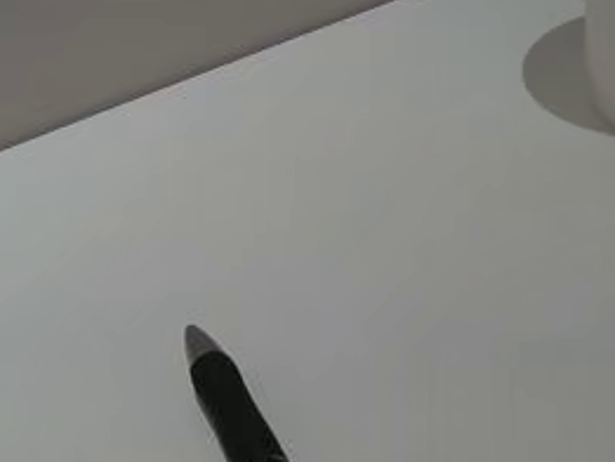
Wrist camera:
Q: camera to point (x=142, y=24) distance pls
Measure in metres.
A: The distance from the camera to point (x=142, y=24) is 0.340 metres.
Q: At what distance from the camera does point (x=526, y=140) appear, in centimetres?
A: In this image, the depth of point (x=526, y=140) is roughly 28.7 centimetres.
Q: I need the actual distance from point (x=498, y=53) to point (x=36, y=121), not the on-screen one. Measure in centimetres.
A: Going straight from point (x=498, y=53) to point (x=36, y=121) covers 16.3 centimetres.
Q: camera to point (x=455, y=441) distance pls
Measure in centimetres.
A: The z-distance from the camera to point (x=455, y=441) is 21.2 centimetres.
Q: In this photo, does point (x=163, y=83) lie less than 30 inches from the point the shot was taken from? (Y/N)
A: Y.
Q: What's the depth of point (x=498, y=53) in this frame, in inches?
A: The camera sees point (x=498, y=53) at a depth of 12.8 inches.
